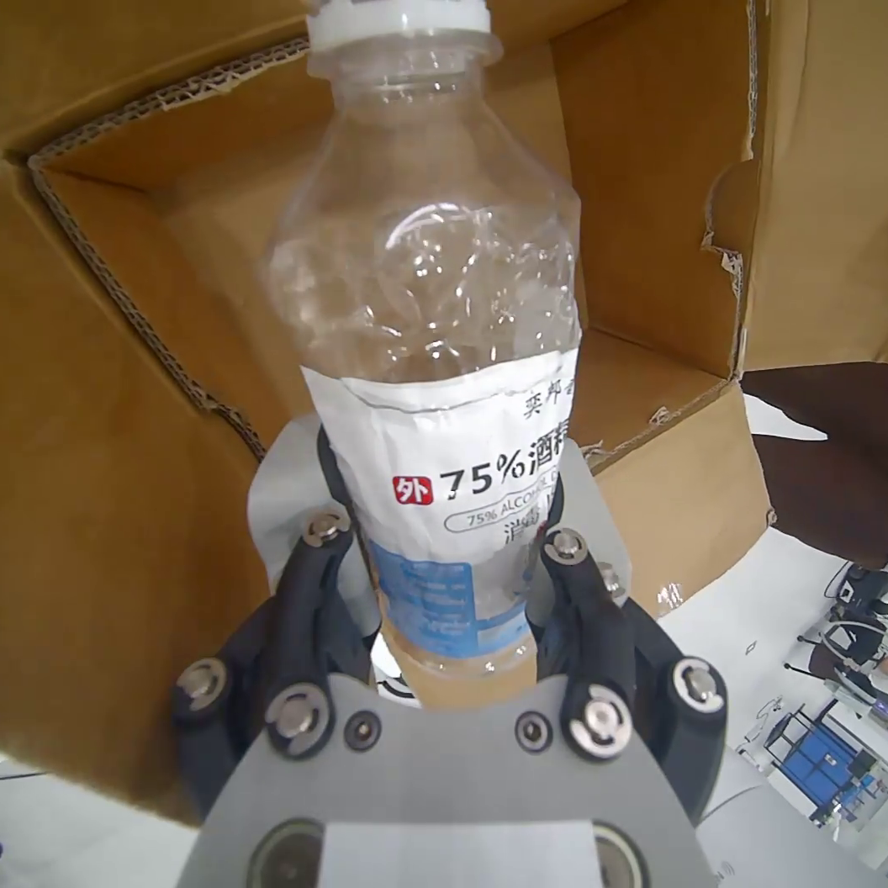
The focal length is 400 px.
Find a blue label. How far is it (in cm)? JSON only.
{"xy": [430, 596], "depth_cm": 10.2}
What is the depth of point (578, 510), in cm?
10.4
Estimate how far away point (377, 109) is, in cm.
6.0
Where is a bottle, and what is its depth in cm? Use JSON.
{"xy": [420, 266], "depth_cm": 6.3}
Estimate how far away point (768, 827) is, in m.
0.33
